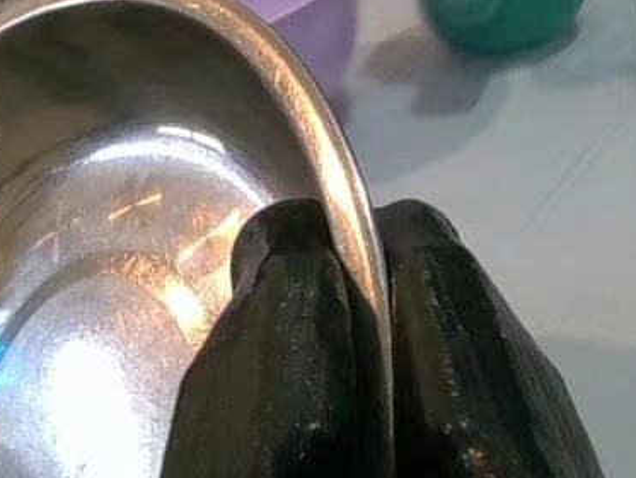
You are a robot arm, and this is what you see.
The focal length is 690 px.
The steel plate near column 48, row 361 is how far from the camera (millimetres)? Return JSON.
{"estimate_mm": 155}
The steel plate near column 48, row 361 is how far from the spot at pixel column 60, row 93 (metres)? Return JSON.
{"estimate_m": 0.060}
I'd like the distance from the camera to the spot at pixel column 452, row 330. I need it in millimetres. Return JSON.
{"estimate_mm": 68}
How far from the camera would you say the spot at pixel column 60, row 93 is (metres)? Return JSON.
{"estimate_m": 0.151}
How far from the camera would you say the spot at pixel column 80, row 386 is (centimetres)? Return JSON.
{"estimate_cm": 14.7}
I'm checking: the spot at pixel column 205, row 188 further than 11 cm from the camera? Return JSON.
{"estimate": true}
